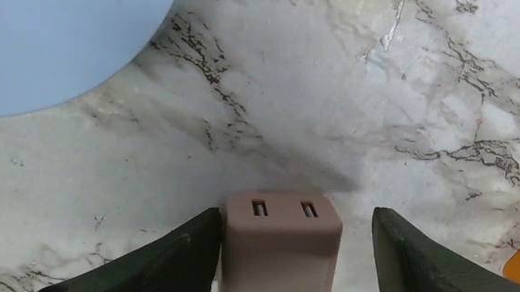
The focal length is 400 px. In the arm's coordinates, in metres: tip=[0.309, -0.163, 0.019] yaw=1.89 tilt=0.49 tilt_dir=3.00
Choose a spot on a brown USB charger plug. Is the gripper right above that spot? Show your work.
Brown USB charger plug: pixel (284, 225)
Going straight down, the gripper lands at: (296, 215)
Offset right in the picture ≈ -0.008 m
Offset up in the picture ≈ 0.010 m, ignoring height (the point only appears below the landing spot because of the viewpoint)
Picture right, in the arm's axes = (cos(yaw), sin(yaw)) = (cos(1.89), sin(1.89)) = (-0.314, 0.949)
Picture up, in the arm's axes = (-sin(yaw), cos(yaw)) = (-0.949, -0.314)
Move = offset right × picture right + offset up × picture up = -0.008 × (-0.314, 0.949) + 0.010 × (-0.949, -0.314) = (-0.007, -0.011) m
New position = tip + move = (0.309, -0.163) + (-0.007, -0.011) = (0.302, -0.174) m
Distance to move = √((-0.007)² + (-0.011)²) = 0.013 m
Lined up (within 0.02 m)? 0.013 < 0.02, so yes
